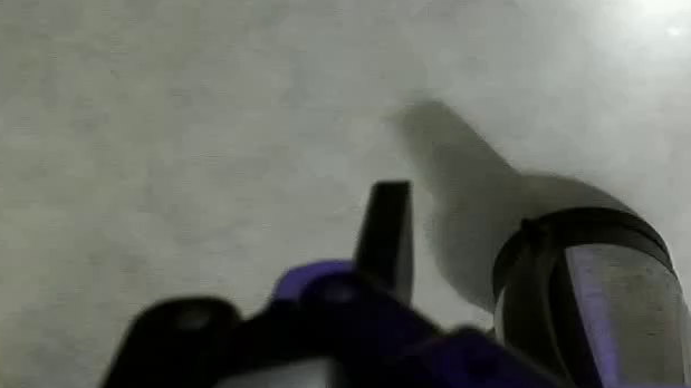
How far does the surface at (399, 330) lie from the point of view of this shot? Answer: Its depth is about 4 inches.
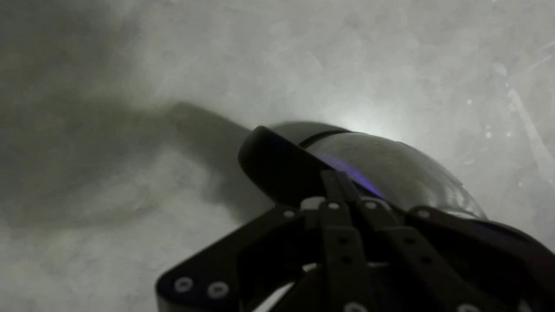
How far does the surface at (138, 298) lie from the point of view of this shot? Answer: Its depth is about 16 inches.
